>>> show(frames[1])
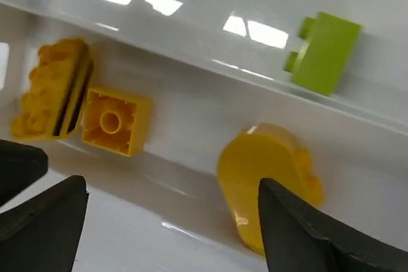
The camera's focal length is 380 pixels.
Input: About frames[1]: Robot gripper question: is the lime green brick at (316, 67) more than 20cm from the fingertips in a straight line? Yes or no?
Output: No
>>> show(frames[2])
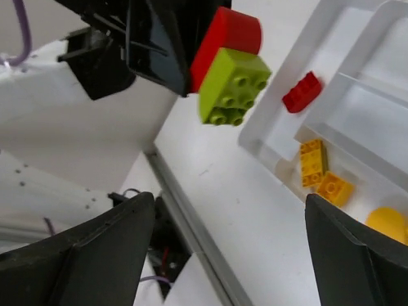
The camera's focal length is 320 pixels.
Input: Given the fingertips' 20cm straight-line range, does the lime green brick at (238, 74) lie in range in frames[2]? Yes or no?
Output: Yes
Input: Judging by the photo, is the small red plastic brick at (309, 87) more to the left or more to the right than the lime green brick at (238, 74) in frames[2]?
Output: Right
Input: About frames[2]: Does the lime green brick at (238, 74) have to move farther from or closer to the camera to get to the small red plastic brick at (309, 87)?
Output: Farther
